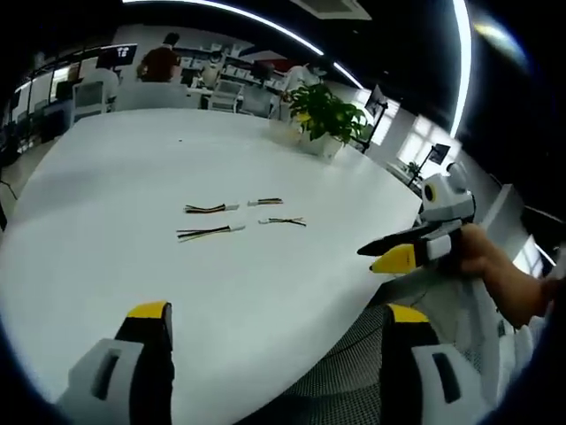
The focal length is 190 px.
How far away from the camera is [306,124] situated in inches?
27.84

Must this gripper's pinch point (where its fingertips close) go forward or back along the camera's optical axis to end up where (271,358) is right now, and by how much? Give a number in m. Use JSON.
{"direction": "forward", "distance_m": 0.024}

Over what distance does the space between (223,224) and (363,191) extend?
56.2 cm

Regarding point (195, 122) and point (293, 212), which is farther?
point (195, 122)

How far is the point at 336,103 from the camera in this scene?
64.0 cm

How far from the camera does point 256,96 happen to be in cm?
237.6

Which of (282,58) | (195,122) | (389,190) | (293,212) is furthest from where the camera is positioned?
(282,58)

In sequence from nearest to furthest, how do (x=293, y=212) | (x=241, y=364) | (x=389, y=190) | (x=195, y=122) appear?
(x=241, y=364), (x=293, y=212), (x=195, y=122), (x=389, y=190)

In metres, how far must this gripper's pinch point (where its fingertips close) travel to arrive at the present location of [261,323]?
0.08

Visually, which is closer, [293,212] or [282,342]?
[282,342]

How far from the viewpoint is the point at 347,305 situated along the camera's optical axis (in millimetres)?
233

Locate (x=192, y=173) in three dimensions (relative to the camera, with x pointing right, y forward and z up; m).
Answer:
(-0.184, 0.348, 0.093)

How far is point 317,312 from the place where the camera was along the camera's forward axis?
210 mm

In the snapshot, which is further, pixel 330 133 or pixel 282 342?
pixel 330 133

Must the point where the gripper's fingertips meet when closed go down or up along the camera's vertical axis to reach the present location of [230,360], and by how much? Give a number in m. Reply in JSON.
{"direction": "down", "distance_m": 0.082}

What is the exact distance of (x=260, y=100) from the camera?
244.9 cm

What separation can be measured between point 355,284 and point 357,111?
0.69 meters

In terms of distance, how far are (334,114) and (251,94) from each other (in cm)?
226.6

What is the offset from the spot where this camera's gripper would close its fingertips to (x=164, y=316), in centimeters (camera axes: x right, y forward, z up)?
(-5.9, -5.0, -0.1)

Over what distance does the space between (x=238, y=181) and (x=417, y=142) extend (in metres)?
5.01

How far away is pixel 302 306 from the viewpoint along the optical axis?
21.0cm

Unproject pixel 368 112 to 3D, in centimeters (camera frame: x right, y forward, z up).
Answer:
(101.8, 174.5, 124.7)

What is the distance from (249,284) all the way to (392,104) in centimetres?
549.6

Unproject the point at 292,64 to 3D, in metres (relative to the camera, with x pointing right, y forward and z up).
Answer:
(0.329, 4.117, 4.585)

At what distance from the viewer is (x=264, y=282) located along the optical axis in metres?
0.22

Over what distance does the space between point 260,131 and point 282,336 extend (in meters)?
0.86

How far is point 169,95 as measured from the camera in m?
0.77
